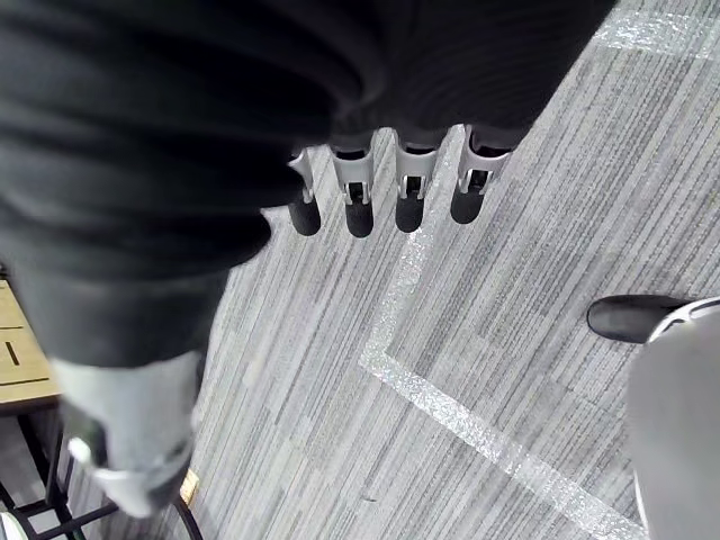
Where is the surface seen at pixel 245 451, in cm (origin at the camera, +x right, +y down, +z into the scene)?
(-28.2, 45.2, 91.3)

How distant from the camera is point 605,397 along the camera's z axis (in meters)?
0.502

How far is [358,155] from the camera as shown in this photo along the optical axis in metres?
0.137

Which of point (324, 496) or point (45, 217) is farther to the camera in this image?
point (324, 496)

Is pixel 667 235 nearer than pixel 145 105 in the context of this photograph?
No

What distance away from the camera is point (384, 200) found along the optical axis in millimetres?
688

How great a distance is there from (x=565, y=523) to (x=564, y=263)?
1.334 feet

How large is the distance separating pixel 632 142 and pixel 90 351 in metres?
0.652

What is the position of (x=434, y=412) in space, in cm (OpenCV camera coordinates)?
(15.7, 24.2, 63.7)

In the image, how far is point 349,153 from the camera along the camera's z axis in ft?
0.423

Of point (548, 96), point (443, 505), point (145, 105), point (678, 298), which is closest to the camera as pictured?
point (145, 105)

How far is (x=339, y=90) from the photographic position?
0.060 m

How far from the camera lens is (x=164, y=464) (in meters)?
0.084

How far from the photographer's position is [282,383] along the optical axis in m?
0.846

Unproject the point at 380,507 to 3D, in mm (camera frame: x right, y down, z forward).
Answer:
(61, 458, 692)

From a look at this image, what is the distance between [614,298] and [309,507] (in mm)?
753

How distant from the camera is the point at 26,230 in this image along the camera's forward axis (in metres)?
0.050

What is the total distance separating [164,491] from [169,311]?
61 mm

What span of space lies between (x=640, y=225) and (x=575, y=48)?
0.553 metres

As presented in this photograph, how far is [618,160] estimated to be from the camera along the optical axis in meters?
0.490

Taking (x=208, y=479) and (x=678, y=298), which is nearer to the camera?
(x=678, y=298)

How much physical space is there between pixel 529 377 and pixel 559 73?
1.902 feet

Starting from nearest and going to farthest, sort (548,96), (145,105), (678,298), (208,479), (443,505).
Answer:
(145,105), (548,96), (678,298), (443,505), (208,479)
